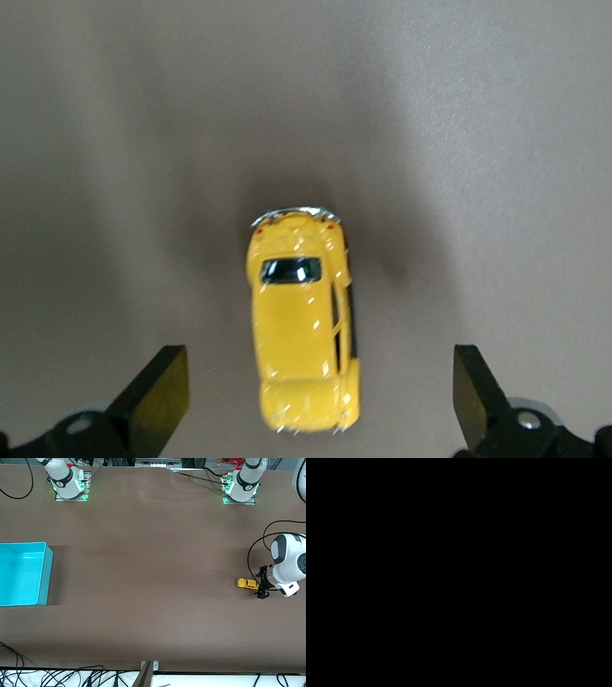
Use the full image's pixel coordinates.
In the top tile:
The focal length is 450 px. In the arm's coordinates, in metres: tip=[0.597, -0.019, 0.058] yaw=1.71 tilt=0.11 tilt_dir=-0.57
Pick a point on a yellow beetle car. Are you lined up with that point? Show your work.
Yellow beetle car: pixel (304, 324)
Going straight down, the gripper lands at: (331, 317)
Error right in the image ≈ -0.011 m
Error up in the image ≈ -0.002 m
Image right, in the arm's axes = (cos(yaw), sin(yaw)) = (cos(1.71), sin(1.71)) = (-0.139, 0.990)
Image up, in the arm's axes = (-sin(yaw), cos(yaw)) = (-0.990, -0.139)
Move = error right * image right + error up * image up = -0.011 * (-0.139, 0.990) + (-0.002) * (-0.990, -0.139) = (0.004, -0.011) m
Target = tip + move = (0.597, -0.019) + (0.004, -0.011) = (0.601, -0.030) m
Length of the move = sqrt(0.004^2 + (-0.011)^2) = 0.012 m
Lined up (within 0.02 m)? 0.012 < 0.02, so yes
